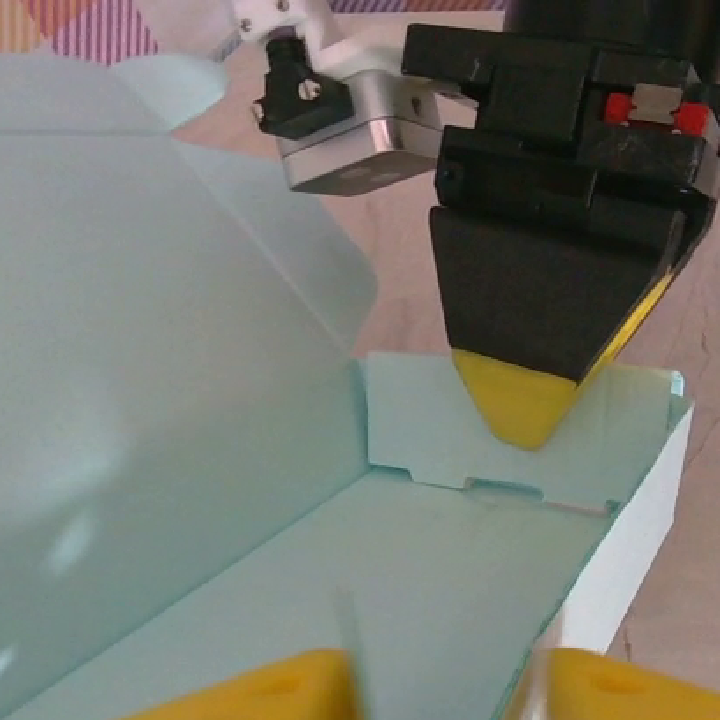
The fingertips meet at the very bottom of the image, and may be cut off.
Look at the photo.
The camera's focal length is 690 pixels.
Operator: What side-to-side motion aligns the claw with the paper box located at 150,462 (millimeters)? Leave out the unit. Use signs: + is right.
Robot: -73
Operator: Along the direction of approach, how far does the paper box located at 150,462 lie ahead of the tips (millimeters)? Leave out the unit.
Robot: 84
